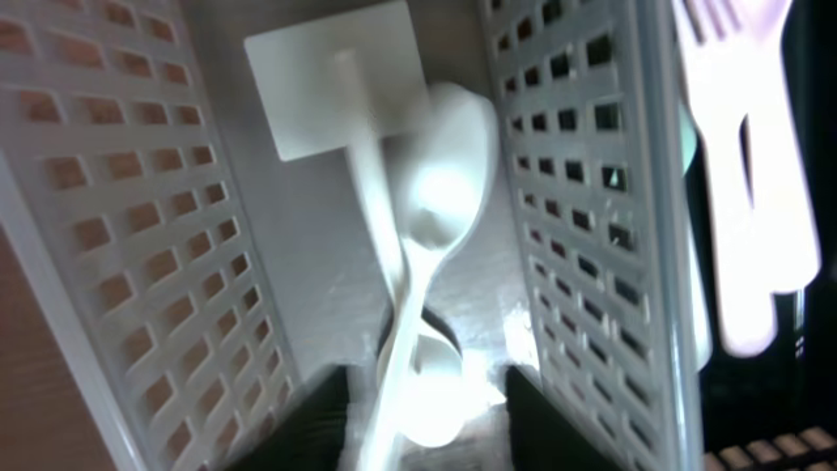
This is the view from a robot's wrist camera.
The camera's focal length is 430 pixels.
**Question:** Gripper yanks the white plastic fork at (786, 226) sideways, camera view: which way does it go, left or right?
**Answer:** left

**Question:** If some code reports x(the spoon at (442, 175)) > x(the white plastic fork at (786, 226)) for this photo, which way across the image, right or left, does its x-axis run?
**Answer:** left

